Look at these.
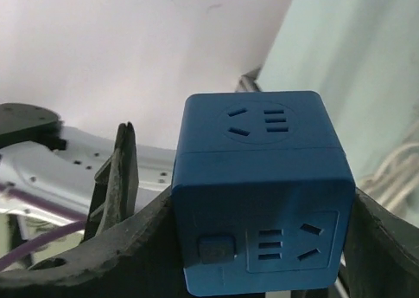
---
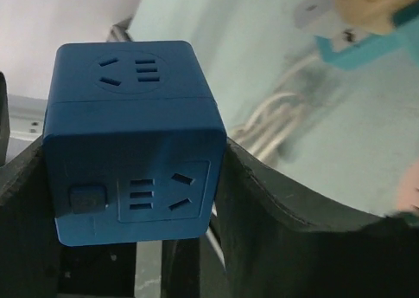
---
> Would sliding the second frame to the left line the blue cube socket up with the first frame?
No
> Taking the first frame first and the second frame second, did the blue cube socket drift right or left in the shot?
Left
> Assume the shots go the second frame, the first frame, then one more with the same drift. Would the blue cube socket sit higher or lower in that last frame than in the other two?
Lower
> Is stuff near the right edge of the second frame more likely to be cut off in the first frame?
Yes
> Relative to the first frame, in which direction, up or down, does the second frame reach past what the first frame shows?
Down
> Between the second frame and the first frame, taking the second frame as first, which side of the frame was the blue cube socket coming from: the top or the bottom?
The top
